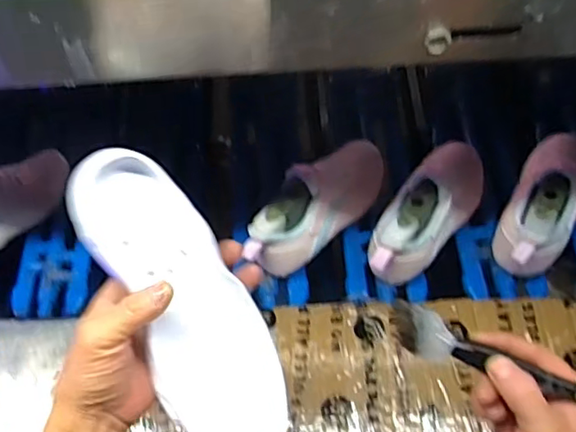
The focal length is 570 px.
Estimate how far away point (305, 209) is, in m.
0.656
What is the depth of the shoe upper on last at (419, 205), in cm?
67.6
